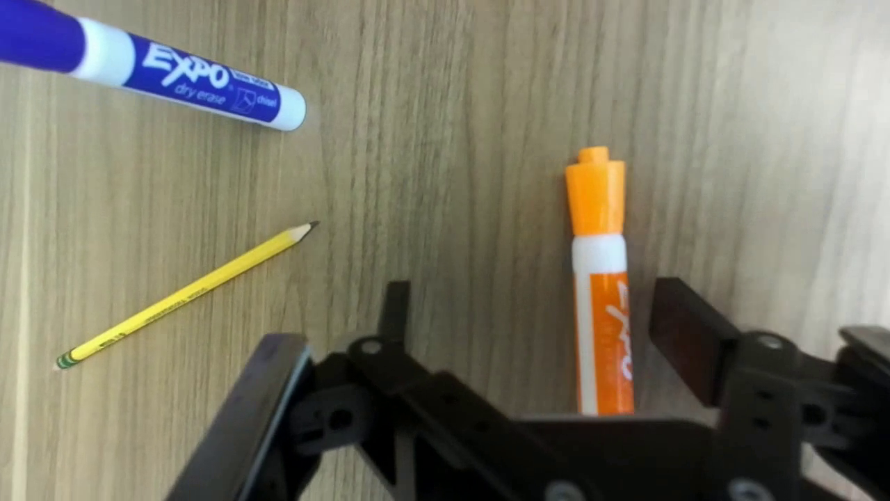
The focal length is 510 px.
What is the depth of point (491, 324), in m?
0.194
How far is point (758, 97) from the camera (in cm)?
15.8
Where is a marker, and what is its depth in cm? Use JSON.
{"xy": [66, 44], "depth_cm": 13.0}
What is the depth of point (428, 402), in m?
0.091
